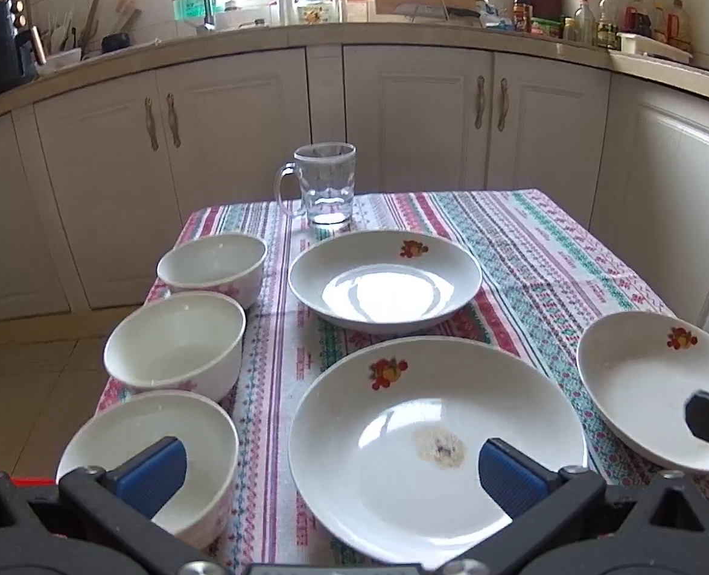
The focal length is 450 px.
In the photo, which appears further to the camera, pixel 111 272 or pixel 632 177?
pixel 111 272

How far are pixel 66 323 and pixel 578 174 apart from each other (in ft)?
5.530

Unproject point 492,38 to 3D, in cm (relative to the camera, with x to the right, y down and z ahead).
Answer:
(34.1, -62.2, 95.4)

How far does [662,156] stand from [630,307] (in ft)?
2.519

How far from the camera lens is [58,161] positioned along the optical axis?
3.326 feet

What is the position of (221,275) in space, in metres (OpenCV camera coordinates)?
(-0.139, -0.014, 0.458)

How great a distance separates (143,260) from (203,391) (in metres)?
1.063

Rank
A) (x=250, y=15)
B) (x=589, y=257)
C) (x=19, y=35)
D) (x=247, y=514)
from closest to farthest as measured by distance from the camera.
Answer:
(x=247, y=514)
(x=589, y=257)
(x=19, y=35)
(x=250, y=15)

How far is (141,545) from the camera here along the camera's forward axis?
59 millimetres

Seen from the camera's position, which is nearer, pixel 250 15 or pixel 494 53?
pixel 494 53

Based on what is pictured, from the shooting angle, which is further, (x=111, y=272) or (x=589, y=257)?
(x=111, y=272)

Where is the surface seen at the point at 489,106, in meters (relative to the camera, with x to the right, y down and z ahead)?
(0.355, -0.483, 1.086)

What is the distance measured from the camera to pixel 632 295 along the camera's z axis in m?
0.434

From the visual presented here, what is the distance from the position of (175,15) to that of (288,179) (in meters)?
0.815

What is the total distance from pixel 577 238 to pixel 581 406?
1.051ft

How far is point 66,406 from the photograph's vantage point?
3.446ft

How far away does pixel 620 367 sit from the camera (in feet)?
1.073

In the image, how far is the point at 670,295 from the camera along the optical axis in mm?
917

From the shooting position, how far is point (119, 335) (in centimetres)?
32.0

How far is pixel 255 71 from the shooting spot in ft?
3.250

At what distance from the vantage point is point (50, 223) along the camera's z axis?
43.39 inches

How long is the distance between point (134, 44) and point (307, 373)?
1.506 m

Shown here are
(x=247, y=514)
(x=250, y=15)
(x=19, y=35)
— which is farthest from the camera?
(x=250, y=15)
